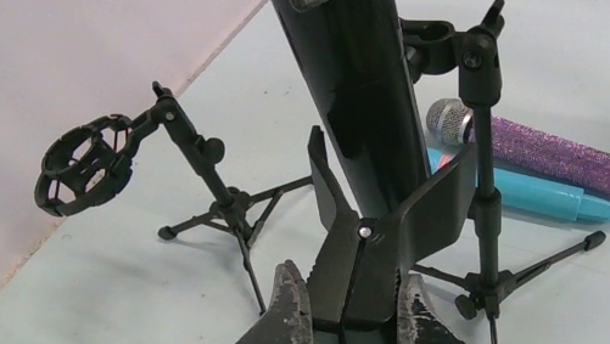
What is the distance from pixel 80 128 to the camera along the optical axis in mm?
453

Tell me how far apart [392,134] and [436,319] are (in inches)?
3.41

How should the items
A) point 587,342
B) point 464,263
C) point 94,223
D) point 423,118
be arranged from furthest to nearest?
point 94,223
point 423,118
point 464,263
point 587,342

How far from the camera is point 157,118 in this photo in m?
0.435

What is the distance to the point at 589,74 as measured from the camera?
59.4 centimetres

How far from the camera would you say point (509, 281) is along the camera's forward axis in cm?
41.1

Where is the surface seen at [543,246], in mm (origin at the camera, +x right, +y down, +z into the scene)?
(223, 69, 462)

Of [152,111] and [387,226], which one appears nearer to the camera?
[387,226]

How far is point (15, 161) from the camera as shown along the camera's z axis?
0.653m

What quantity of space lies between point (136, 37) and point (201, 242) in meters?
0.332

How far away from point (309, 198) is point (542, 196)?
24.8cm

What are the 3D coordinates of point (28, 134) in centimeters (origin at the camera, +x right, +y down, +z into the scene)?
(-32.0, -4.2, 66.1)

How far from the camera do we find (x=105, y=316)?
0.560 metres

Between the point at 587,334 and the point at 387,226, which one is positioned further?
the point at 587,334

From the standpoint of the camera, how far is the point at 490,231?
13.66 inches

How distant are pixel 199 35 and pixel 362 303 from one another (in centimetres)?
79.4

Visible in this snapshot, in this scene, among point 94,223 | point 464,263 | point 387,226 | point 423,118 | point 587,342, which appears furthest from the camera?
point 94,223

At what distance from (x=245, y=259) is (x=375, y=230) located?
0.391 m

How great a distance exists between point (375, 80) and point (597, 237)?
0.374 m

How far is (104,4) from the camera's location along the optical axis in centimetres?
71.6

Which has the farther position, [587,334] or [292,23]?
[587,334]

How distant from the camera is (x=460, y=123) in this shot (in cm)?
54.6

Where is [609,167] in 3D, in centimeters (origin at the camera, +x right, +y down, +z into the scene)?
(28.4, -0.6, 45.8)
